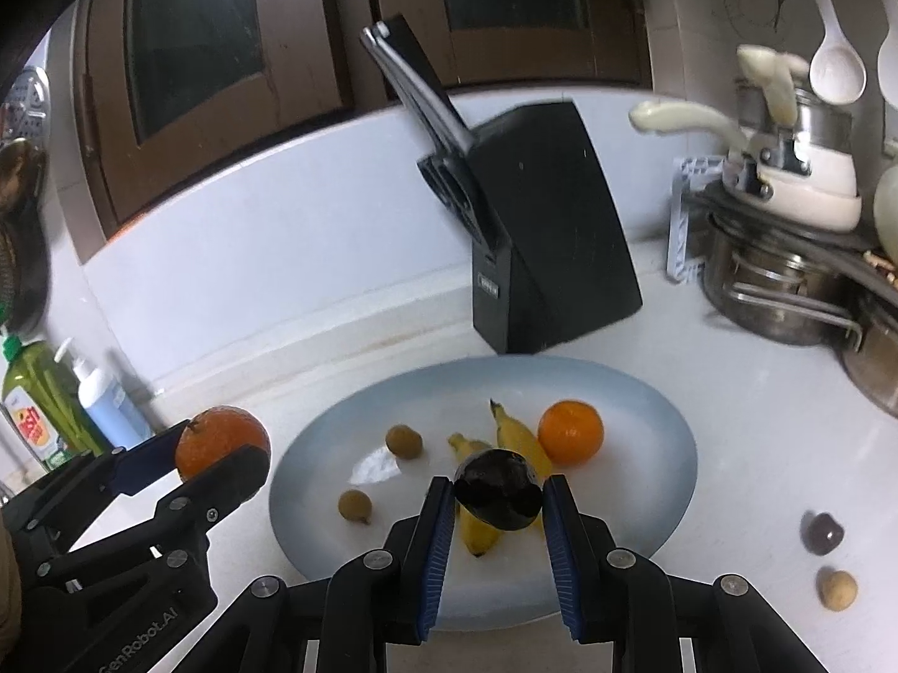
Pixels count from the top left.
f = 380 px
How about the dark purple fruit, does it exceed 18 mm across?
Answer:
yes
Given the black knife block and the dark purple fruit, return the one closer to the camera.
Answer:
Going with the dark purple fruit.
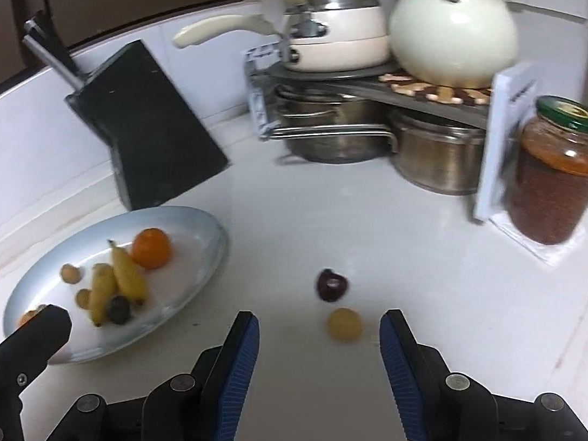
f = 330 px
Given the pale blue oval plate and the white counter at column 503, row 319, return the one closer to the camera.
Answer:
Going with the white counter.
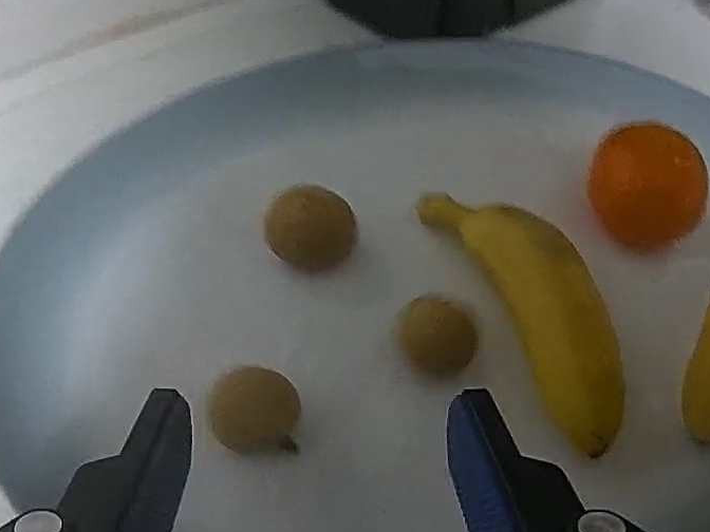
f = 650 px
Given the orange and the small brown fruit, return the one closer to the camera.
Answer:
Going with the small brown fruit.
